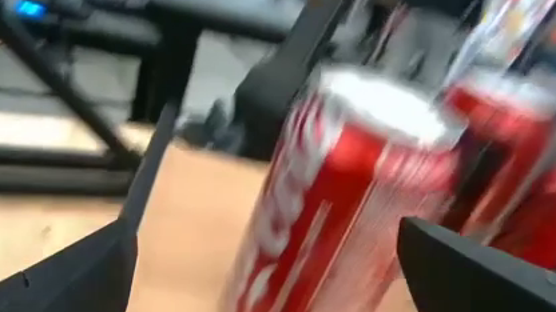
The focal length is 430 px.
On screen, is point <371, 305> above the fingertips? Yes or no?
No
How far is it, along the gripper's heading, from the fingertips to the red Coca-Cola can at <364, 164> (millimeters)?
Approx. 40mm
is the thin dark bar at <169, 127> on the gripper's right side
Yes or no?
No
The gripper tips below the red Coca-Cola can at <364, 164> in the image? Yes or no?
Yes
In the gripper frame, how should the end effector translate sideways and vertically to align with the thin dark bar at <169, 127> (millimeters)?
Left 55mm, down 30mm
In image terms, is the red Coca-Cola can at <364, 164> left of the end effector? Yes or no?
No
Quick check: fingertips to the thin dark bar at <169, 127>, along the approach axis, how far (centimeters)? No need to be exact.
Approx. 19cm
